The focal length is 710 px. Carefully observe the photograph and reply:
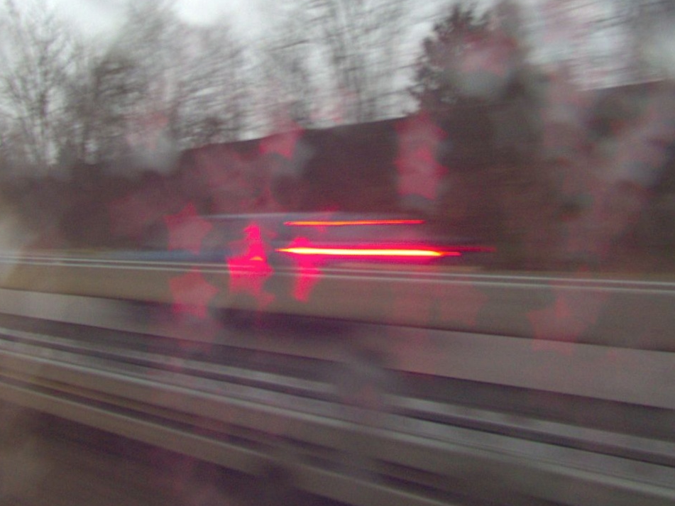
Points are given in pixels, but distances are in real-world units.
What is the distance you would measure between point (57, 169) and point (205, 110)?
12.0 metres

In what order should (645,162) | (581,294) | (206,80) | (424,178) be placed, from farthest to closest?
(206,80) > (424,178) > (645,162) > (581,294)

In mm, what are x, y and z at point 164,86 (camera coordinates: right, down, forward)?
(-7907, -7343, 31181)

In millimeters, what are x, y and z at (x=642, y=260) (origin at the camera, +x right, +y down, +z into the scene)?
(933, 20, 2352)

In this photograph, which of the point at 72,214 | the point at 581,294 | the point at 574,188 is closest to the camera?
the point at 581,294

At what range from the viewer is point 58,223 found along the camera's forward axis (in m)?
34.9

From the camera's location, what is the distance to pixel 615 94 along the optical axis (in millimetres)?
23885

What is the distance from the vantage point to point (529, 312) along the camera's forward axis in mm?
2477

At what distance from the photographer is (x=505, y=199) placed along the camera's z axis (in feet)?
79.3

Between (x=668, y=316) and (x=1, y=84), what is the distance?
41794 millimetres

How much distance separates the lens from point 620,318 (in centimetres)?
232

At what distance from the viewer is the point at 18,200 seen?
41.9m

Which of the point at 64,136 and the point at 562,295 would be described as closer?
the point at 562,295

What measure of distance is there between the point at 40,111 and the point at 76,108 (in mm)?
8392

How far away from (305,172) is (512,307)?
26.7 meters

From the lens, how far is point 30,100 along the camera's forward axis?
38008 millimetres

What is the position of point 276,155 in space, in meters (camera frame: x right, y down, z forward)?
(-2.80, -4.24, 31.56)

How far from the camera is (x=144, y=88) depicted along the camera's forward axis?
32635 millimetres

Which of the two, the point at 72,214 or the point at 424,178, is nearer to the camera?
the point at 424,178

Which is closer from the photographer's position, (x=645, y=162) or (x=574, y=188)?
(x=645, y=162)

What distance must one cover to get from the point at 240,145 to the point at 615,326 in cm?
3066

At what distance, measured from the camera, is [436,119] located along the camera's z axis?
23862mm

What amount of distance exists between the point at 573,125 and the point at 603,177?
4.64m
